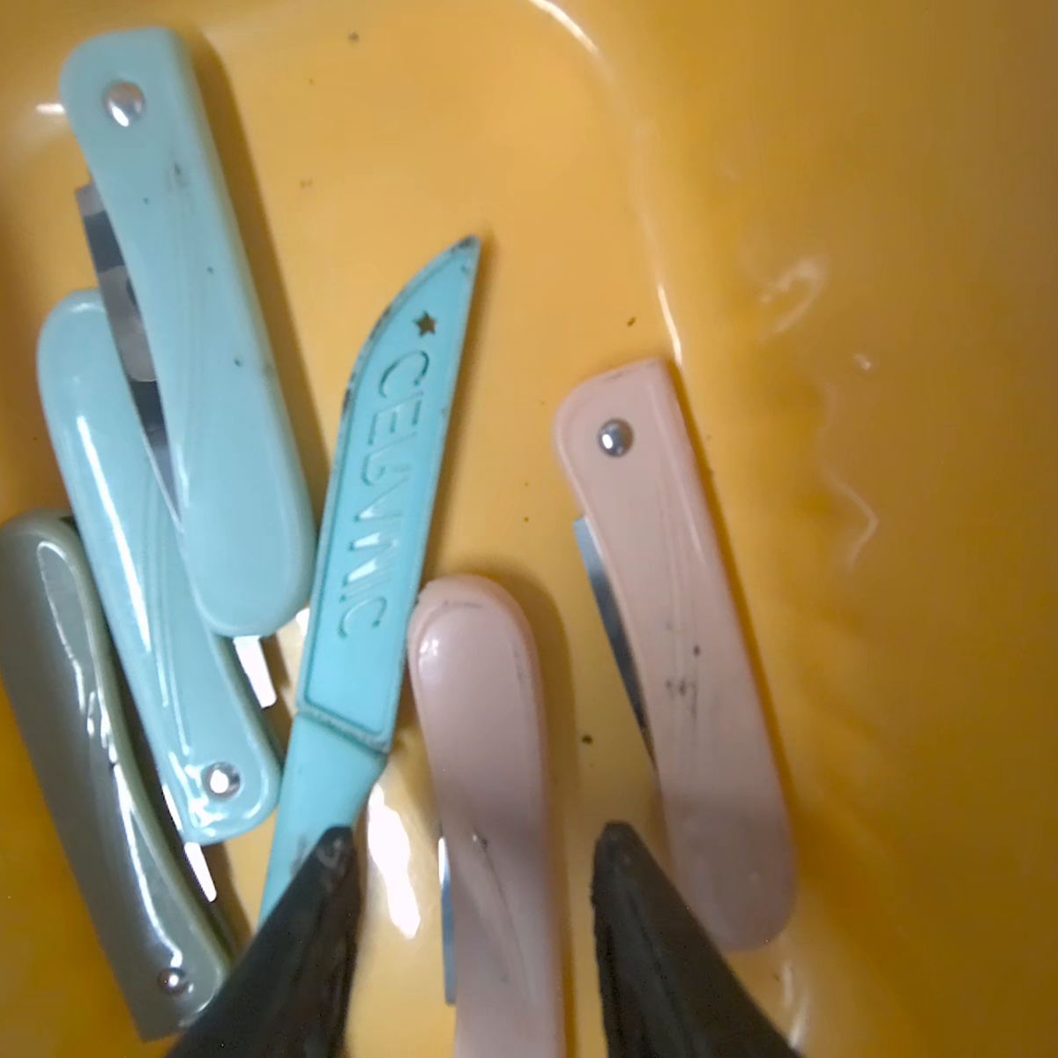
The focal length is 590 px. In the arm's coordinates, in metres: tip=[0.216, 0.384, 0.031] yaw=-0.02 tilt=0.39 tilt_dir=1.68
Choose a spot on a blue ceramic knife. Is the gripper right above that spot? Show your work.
Blue ceramic knife: pixel (401, 387)
Going straight down, the gripper lands at: (468, 824)
Error right in the image ~ -0.013 m
Error up in the image ~ 0.073 m
Image right, in the arm's axes = (cos(yaw), sin(yaw)) = (cos(-0.02), sin(-0.02)) = (1.000, -0.020)
Image up, in the arm's axes = (-sin(yaw), cos(yaw)) = (0.020, 1.000)
Move = error right * image right + error up * image up = -0.013 * (1.000, -0.020) + 0.073 * (0.020, 1.000) = (-0.012, 0.073) m
Goal = tip + move = (0.216, 0.384) + (-0.012, 0.073) = (0.204, 0.457) m
Distance to move = sqrt((-0.012)**2 + 0.073**2) = 0.074 m
Lined up (within 0.02 m)? 0.074 >= 0.02, so no
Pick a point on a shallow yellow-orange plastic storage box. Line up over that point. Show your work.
Shallow yellow-orange plastic storage box: pixel (872, 270)
Going straight down, the gripper lands at: (468, 824)
Error right in the image ~ 0.048 m
Error up in the image ~ 0.081 m
Image right, in the arm's axes = (cos(yaw), sin(yaw)) = (cos(-0.02), sin(-0.02)) = (1.000, -0.020)
Image up, in the arm's axes = (-sin(yaw), cos(yaw)) = (0.020, 1.000)
Move = error right * image right + error up * image up = 0.048 * (1.000, -0.020) + 0.081 * (0.020, 1.000) = (0.050, 0.080) m
Goal = tip + move = (0.216, 0.384) + (0.050, 0.080) = (0.266, 0.464) m
Distance to move = sqrt(0.050**2 + 0.080**2) = 0.094 m
Lined up to begin with (within 0.02 m)? 0.094 >= 0.02, so no
